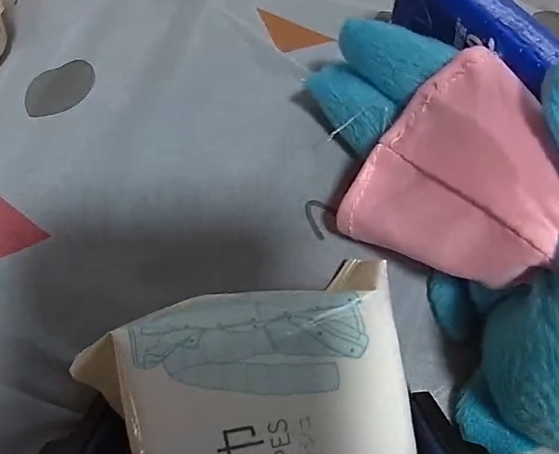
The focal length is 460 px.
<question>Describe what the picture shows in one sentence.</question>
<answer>A cream packet with a light blue clothing drawing sits at the bottom of a grey patterned cloth, with a teal plush item with a pink fabric part on the right and part of a blue package at the top right.</answer>
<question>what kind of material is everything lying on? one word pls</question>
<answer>Fabric</answer>
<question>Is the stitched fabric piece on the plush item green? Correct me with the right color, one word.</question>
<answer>Pink</answer>
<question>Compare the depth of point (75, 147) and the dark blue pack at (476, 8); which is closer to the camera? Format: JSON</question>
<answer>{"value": "dark blue pack at (476, 8)"}</answer>
